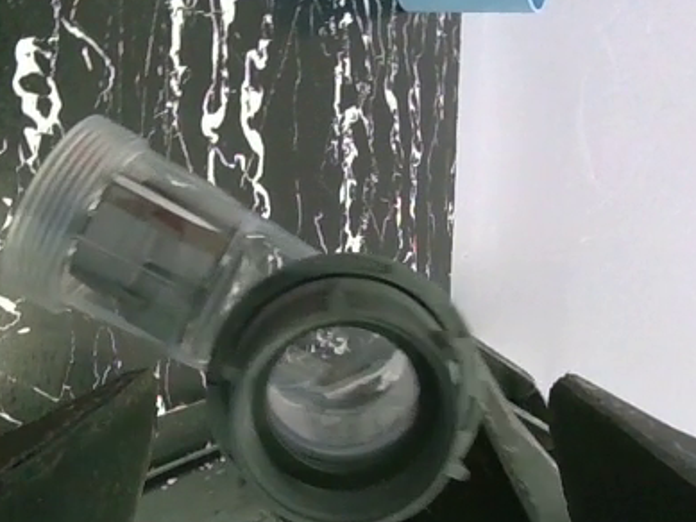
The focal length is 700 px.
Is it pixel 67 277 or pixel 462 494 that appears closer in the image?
pixel 67 277

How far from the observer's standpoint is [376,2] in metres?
0.631

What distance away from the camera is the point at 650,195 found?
77.9cm

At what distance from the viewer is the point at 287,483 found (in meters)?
0.161

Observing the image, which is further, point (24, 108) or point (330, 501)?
point (24, 108)

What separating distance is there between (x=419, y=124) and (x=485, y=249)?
214 mm

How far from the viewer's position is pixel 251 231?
199 mm

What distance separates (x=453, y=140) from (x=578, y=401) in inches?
28.35

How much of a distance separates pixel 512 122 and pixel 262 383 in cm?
74.9

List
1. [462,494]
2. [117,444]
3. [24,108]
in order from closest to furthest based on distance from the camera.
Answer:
1. [117,444]
2. [462,494]
3. [24,108]

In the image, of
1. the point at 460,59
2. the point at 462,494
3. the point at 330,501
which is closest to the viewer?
the point at 330,501

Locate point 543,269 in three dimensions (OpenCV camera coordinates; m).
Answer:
(0.236, 0.010, 0.841)

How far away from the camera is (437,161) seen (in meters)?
0.779

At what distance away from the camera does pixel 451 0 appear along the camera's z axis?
2.105 ft

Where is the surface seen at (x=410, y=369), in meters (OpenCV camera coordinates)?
(0.016, 0.028, 0.179)

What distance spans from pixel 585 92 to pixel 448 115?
0.163 m

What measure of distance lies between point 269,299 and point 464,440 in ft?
0.187

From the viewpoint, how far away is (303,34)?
1.746ft

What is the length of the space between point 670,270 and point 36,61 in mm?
681

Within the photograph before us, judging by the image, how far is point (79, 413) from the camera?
0.108 m

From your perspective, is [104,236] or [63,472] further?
[104,236]

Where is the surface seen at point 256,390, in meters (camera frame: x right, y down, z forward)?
(-0.021, 0.030, 0.160)

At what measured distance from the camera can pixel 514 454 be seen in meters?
0.194
